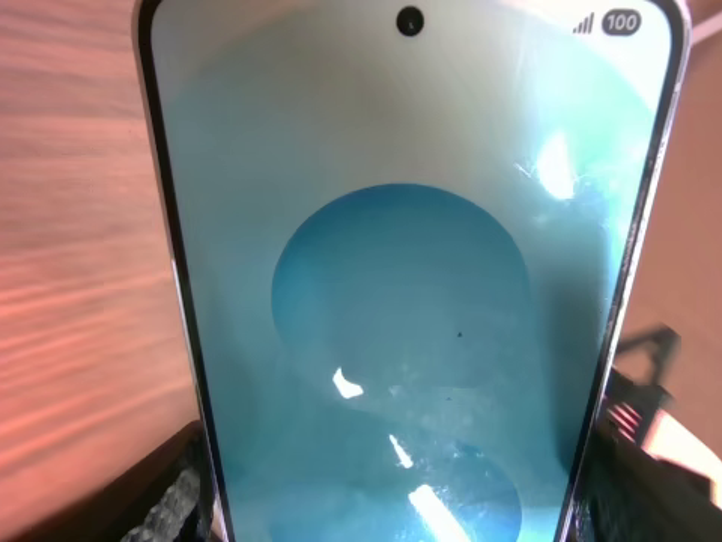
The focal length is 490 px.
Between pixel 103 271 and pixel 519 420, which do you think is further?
pixel 103 271

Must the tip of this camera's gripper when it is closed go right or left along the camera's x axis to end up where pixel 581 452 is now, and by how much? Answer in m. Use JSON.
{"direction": "right", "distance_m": 0.032}

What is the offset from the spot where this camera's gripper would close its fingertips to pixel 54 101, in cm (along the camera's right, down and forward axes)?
(-8.3, -7.7, 3.4)

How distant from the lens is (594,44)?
0.063 metres

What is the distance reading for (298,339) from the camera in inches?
3.24

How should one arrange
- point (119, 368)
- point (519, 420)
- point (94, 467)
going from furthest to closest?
point (94, 467)
point (119, 368)
point (519, 420)

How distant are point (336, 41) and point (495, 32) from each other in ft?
0.070

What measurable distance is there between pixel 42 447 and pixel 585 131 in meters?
0.268

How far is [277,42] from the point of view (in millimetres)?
66

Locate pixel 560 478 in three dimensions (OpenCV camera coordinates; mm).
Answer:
(38, 39, 90)

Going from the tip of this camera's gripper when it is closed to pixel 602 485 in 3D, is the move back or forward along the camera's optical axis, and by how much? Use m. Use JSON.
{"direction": "back", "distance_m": 0.022}

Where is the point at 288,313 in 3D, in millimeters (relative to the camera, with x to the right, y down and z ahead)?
(-12, 7, 81)

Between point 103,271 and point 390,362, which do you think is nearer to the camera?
point 390,362

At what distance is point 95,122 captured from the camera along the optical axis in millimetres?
140

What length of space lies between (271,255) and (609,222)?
2.04 inches

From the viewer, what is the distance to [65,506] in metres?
0.296

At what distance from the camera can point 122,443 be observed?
28.7 centimetres

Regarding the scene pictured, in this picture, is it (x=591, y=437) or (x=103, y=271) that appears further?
(x=103, y=271)

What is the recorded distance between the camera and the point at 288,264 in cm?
7.7

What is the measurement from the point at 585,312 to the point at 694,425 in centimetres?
89.3

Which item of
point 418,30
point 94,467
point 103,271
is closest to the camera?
point 418,30

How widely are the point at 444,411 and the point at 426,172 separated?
1.69 inches

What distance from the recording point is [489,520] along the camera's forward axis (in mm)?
92

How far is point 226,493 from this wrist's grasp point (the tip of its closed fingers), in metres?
0.033

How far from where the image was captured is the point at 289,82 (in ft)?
0.221

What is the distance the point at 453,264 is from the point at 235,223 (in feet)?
0.112

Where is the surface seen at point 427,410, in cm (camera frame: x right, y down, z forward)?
(1.2, 2.5, 8.7)
